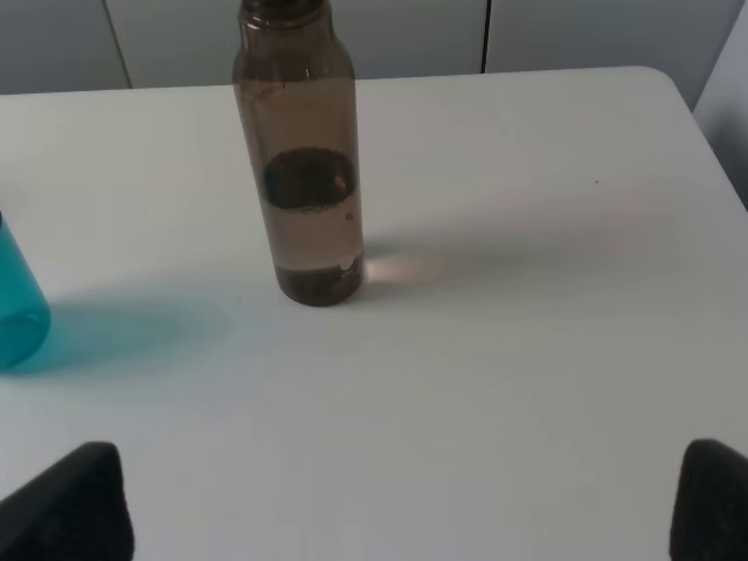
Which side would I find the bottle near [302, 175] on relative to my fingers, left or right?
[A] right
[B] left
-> B
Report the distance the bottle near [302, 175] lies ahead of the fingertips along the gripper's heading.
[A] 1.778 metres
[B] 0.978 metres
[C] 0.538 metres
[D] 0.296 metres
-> D
